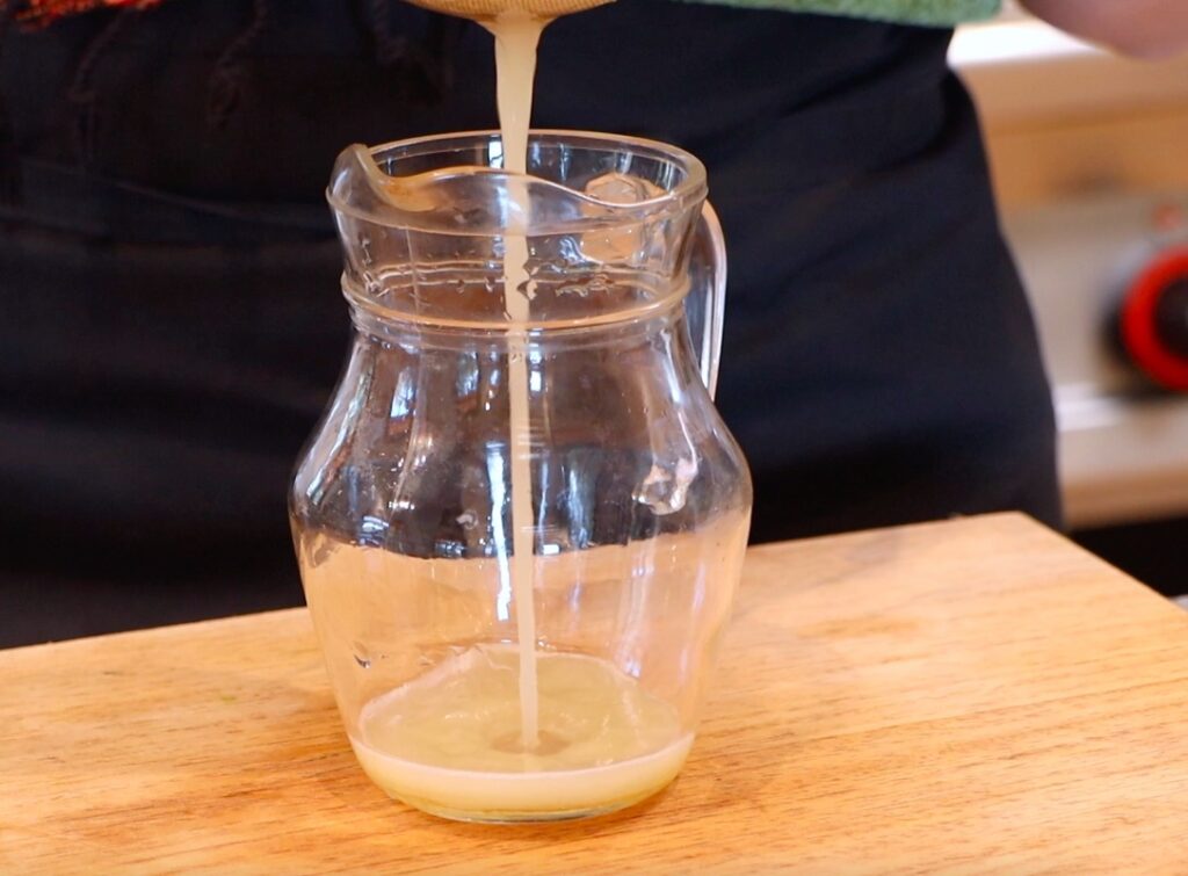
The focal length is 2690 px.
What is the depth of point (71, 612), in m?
0.876
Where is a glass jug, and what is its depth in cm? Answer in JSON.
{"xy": [523, 475], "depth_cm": 67.1}
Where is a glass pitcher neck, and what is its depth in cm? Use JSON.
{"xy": [493, 214], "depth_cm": 66.0}
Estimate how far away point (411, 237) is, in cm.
65.2
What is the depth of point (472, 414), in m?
0.672
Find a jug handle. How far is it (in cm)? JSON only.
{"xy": [709, 291], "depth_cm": 71.6}
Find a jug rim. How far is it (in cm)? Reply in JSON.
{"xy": [536, 136], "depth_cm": 71.2}
